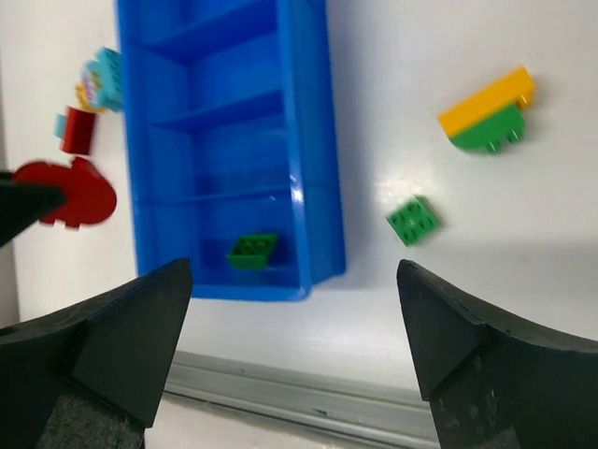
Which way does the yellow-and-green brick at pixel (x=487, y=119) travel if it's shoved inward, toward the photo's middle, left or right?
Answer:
left
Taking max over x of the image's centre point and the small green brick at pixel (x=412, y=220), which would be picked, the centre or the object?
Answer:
the object
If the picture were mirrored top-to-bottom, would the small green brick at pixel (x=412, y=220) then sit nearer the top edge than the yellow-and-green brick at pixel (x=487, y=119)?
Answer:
yes
